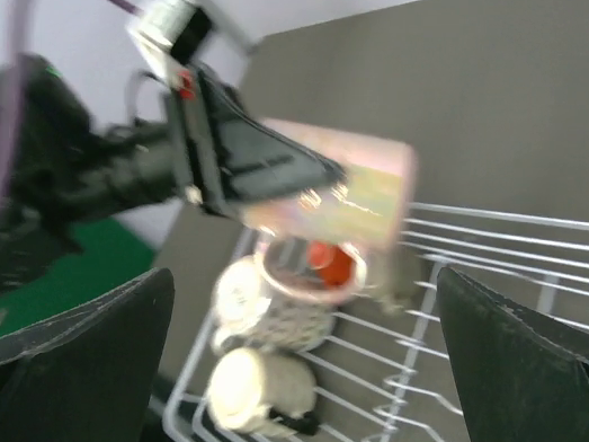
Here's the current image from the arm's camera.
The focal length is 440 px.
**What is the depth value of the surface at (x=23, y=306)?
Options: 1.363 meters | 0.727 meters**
0.727 meters

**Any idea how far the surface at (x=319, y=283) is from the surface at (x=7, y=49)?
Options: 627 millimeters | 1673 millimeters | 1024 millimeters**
627 millimeters

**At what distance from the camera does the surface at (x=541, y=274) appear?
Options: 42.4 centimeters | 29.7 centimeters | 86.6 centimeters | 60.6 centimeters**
42.4 centimeters

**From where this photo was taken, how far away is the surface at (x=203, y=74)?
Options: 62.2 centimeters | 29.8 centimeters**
29.8 centimeters

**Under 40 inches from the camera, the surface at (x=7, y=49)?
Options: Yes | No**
Yes

